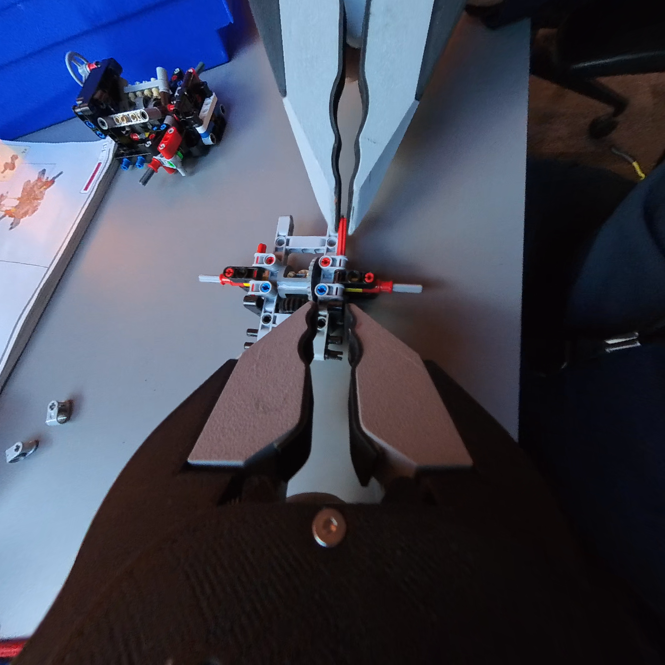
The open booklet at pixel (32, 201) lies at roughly 25.5 centimeters from the camera.
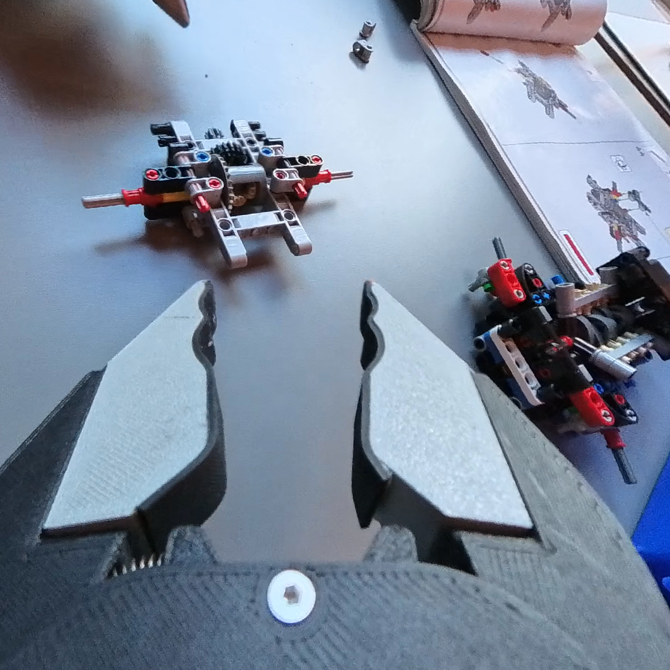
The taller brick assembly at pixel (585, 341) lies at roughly 20.8 centimeters from the camera.
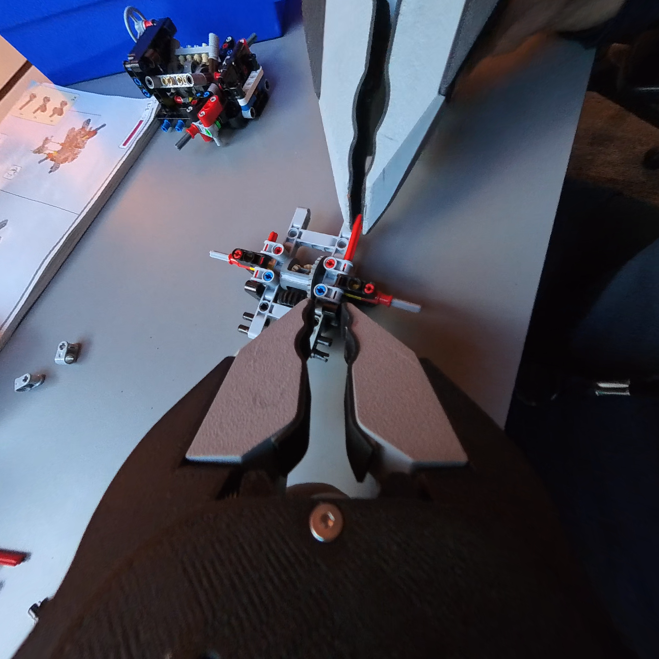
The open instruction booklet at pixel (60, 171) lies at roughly 25.4 centimeters from the camera.
